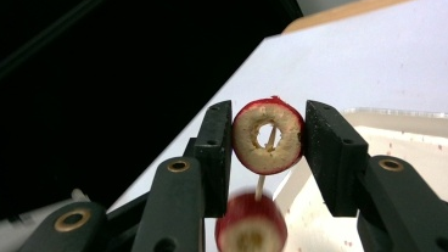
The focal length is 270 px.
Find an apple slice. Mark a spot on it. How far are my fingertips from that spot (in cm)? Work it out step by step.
Where the fingertips would meet: pixel (267, 121), depth ≈ 11.2 cm
Apple slice: pixel (251, 230), depth ≈ 11.5 cm
Ahead = object depth - fingertip depth = 11.5 - 11.2 = 0.3 cm
Right of the fingertips ≈ -0.7 cm
Down from the fingertips ≈ 4.8 cm
Distance = √(ahead² + right² + down²) = √(0.3² + (-0.7)² + 4.8²) = 4.9 cm
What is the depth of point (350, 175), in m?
0.072
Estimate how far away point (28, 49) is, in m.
0.973
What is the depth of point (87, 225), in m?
0.053
